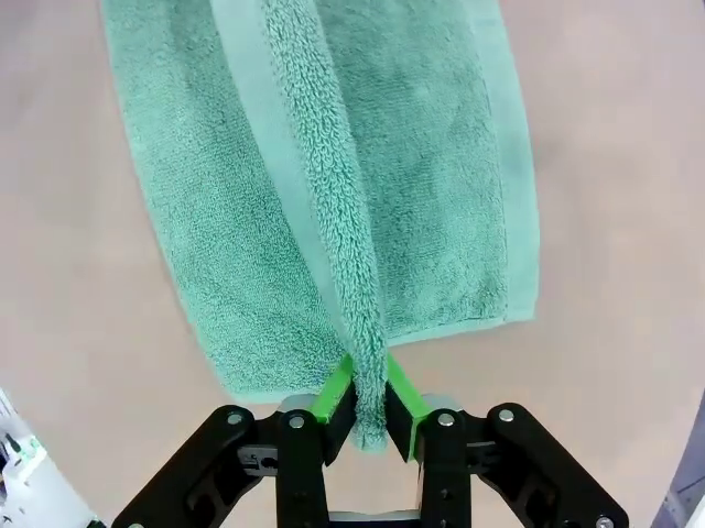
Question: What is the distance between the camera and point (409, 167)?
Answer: Roughly 7.0 inches

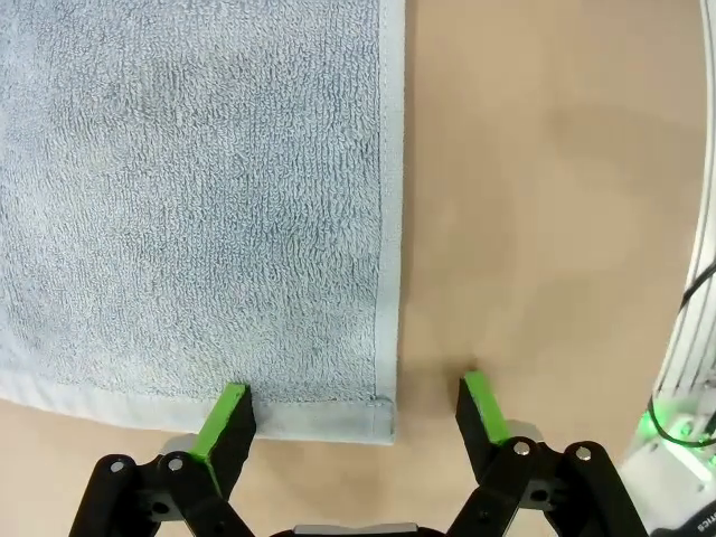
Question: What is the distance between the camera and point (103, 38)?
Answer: Roughly 4.0 inches

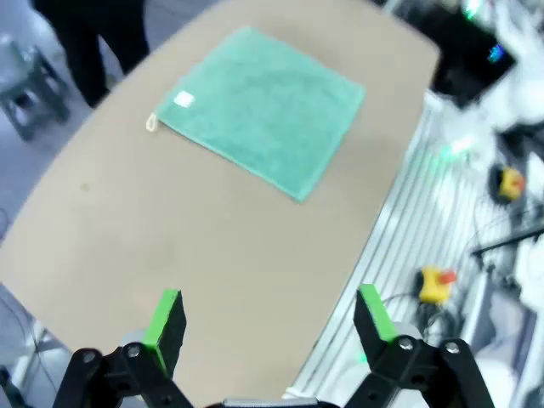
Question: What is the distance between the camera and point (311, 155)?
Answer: Roughly 23.3 inches

